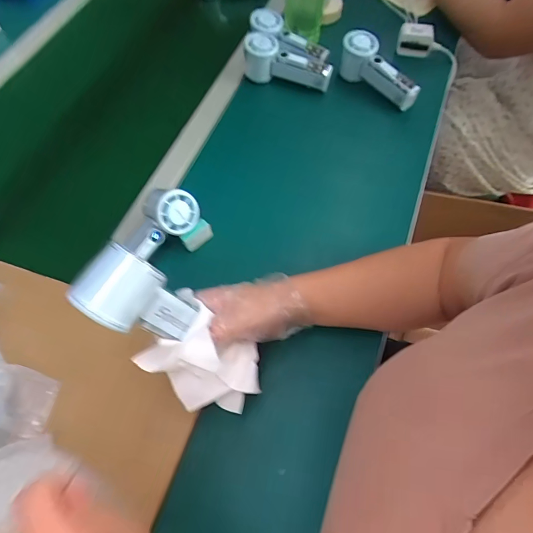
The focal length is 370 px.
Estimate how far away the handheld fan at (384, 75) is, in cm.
66.5
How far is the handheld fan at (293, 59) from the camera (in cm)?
67.9
